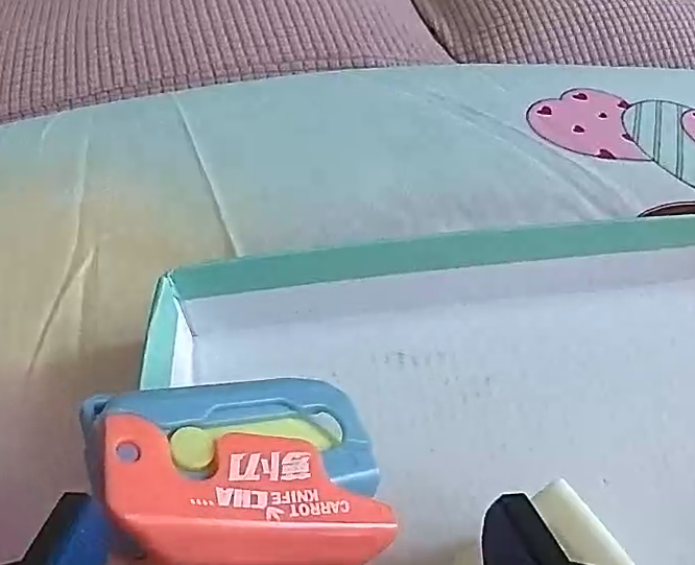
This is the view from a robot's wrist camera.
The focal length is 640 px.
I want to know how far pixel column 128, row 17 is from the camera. Roughly 37.8cm
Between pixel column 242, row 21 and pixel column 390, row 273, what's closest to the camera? Pixel column 390, row 273
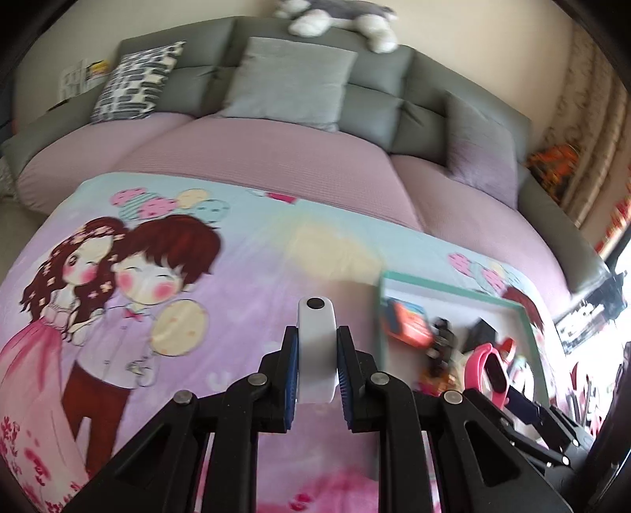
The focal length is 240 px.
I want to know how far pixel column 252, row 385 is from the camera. Roughly 7.5cm
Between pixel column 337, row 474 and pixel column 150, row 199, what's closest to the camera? Pixel column 337, row 474
